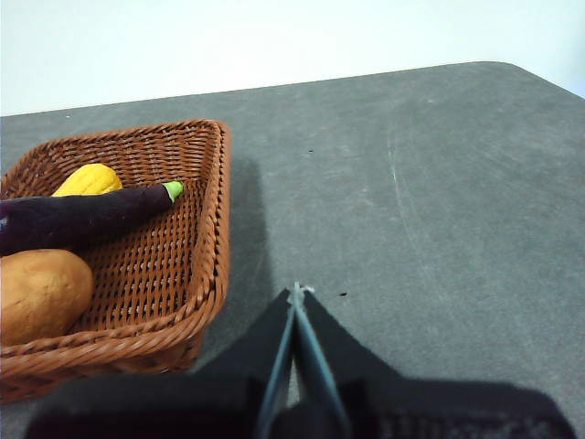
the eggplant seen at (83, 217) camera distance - 294 mm.
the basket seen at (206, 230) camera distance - 266 mm.
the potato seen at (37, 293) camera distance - 230 mm.
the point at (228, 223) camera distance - 278 mm.
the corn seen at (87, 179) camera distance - 349 mm.
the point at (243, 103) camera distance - 642 mm.
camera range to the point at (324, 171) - 441 mm.
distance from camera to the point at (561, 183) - 384 mm.
